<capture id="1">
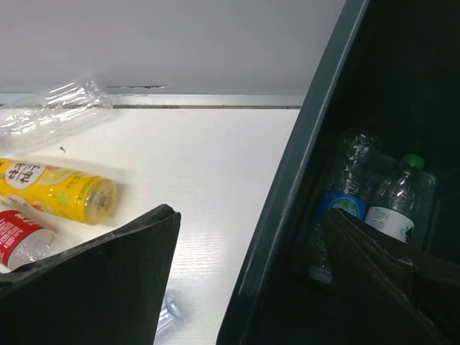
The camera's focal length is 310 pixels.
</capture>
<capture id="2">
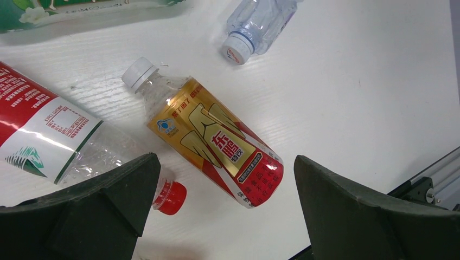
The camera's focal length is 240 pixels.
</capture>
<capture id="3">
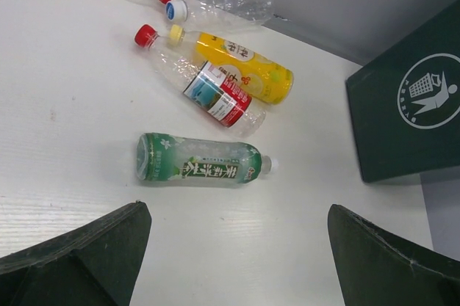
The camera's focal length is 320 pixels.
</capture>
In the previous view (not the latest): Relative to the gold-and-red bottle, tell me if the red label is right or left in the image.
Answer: left
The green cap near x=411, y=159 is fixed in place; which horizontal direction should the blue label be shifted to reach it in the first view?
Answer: right
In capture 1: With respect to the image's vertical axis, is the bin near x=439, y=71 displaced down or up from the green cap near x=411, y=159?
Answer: up
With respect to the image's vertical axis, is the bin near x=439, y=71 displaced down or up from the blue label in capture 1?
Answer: up
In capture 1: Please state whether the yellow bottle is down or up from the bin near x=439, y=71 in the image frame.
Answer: down
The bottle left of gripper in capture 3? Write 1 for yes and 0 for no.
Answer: 1
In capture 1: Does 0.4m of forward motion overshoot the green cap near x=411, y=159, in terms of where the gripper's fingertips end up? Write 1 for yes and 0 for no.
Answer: 1
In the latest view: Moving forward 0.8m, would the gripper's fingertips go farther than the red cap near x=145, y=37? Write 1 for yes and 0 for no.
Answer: 1
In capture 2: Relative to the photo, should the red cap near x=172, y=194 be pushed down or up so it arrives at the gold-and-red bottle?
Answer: up
